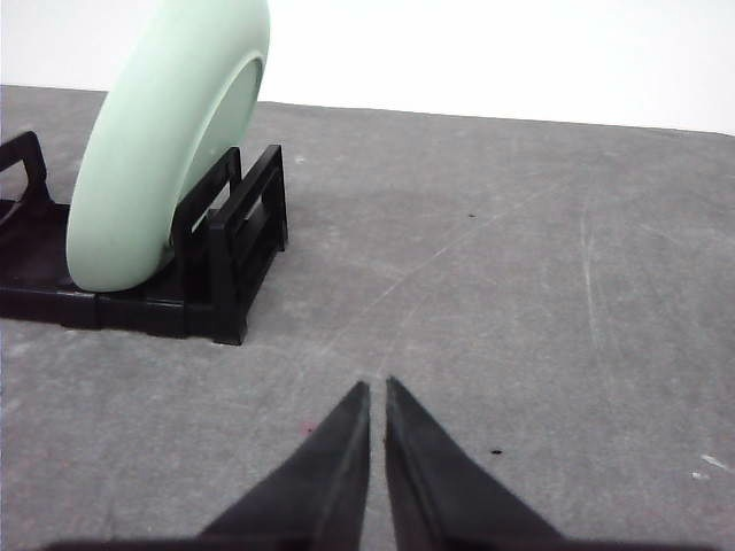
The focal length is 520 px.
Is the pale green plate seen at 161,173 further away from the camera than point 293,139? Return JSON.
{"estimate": false}
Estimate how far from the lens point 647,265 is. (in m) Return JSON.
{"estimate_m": 0.395}
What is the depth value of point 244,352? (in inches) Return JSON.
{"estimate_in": 11.6}
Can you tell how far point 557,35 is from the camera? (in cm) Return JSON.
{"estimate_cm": 62.7}
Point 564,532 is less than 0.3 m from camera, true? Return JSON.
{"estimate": true}
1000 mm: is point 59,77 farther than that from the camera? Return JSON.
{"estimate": false}
